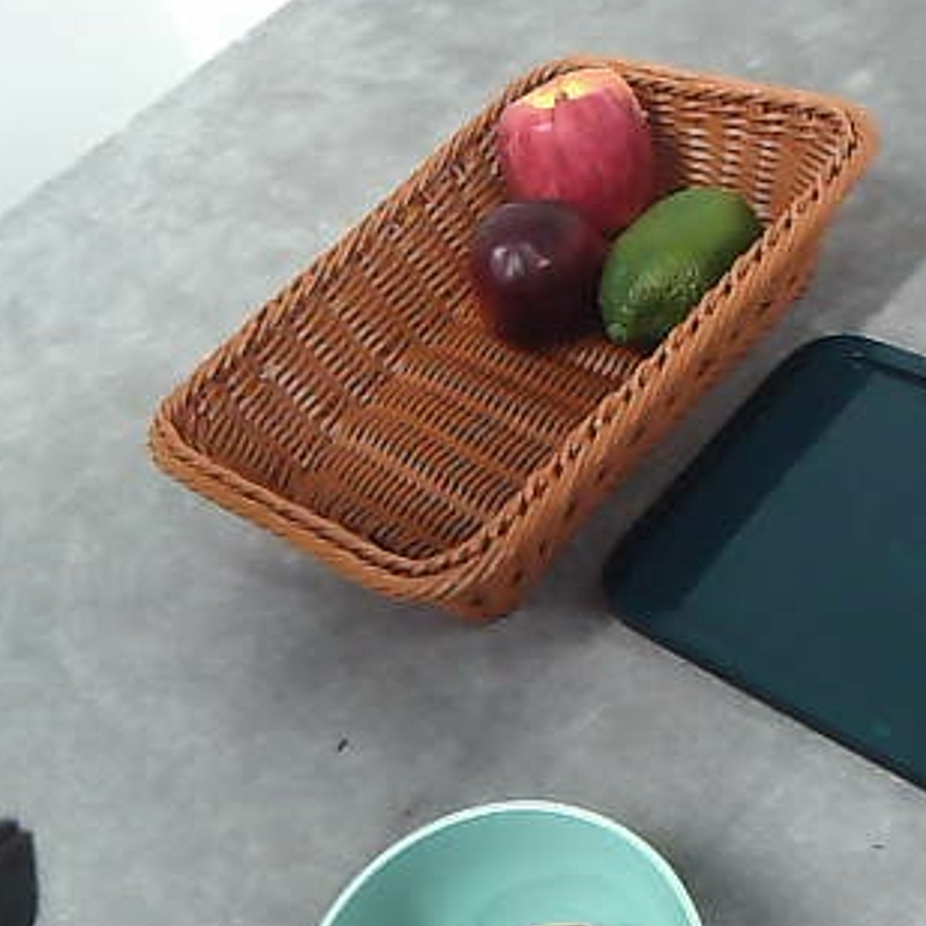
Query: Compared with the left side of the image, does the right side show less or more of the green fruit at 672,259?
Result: More.
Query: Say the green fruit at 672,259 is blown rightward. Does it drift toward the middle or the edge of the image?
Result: The edge.
